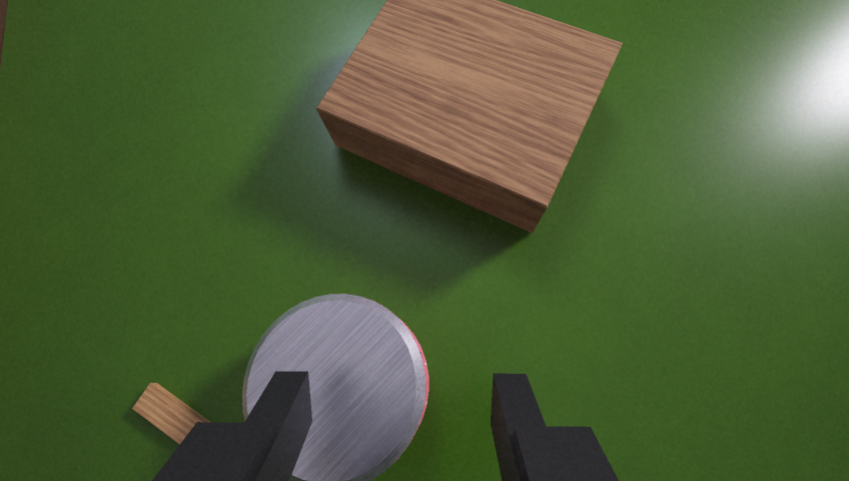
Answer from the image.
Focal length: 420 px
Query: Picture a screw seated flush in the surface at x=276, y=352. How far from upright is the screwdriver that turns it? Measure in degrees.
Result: 0 degrees
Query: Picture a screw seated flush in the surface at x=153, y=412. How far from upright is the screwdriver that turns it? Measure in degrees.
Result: 0 degrees
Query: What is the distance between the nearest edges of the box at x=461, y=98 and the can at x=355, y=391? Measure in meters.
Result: 0.076 m
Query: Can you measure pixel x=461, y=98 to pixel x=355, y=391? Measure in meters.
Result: 0.153 m
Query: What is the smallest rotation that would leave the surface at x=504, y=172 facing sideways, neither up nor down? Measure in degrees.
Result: 90 degrees
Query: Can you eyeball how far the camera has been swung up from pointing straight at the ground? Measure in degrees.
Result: 17 degrees
